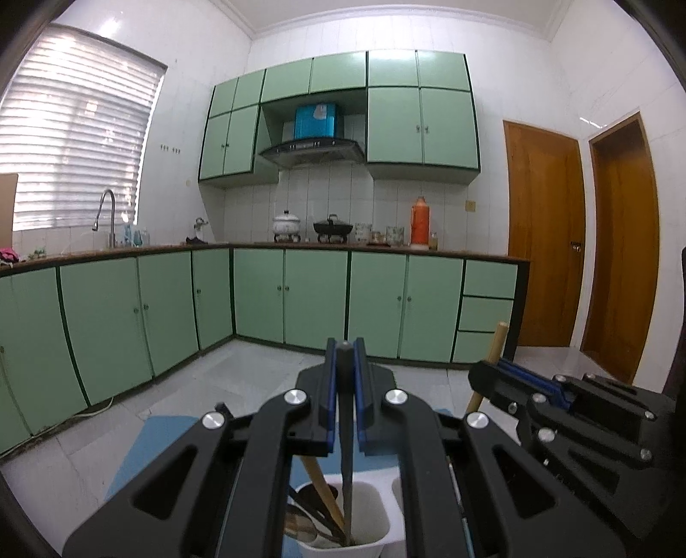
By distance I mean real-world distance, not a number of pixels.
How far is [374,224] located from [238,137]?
1397 millimetres

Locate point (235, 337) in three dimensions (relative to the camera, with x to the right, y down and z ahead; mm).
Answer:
(-913, 454, 2037)

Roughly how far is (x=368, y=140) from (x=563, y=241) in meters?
1.899

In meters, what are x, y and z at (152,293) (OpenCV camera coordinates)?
(-1.064, 0.060, 1.182)

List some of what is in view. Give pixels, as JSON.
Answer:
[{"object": "white plastic utensil holder", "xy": [373, 515]}, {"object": "slim dark grey chopstick", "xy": [347, 472]}]

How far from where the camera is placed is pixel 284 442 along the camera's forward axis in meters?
0.064

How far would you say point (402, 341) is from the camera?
1.677 meters

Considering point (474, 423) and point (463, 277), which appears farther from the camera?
point (463, 277)

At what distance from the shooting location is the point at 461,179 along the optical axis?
5.768ft

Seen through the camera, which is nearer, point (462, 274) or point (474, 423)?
point (474, 423)

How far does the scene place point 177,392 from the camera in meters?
1.166

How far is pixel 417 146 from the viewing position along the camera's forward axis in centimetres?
155.5

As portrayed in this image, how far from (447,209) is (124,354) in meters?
2.425

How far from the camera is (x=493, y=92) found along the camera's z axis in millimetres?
1676

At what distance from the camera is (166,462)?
4.7 cm

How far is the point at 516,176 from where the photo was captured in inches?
70.03

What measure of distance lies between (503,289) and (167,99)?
115.86 inches

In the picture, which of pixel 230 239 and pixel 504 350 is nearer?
pixel 504 350
